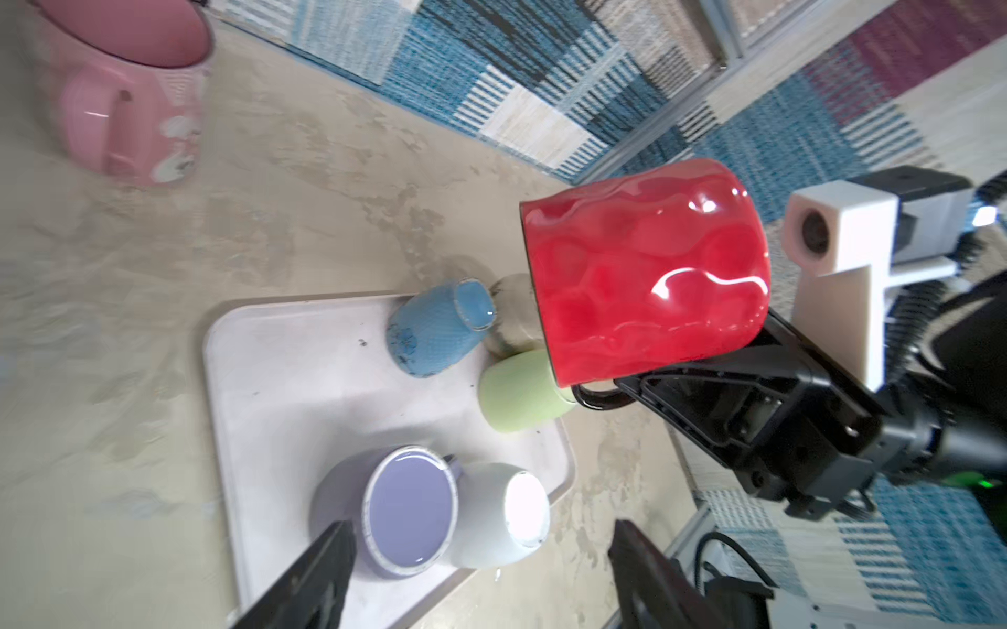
**Which direction, right or left, is a sideways-moving arm going if it passes over the glossy red ceramic mug @ (648, 252) before the pink mug @ (124, 82)?**
left

**After a horizontal flip of the picture, would the pink mug @ (124, 82) sit further to the left or right than the glossy red ceramic mug @ (648, 252)?**
right

**Is it true that the pink mug @ (124, 82) is closer to the camera than the glossy red ceramic mug @ (648, 252)?**
no

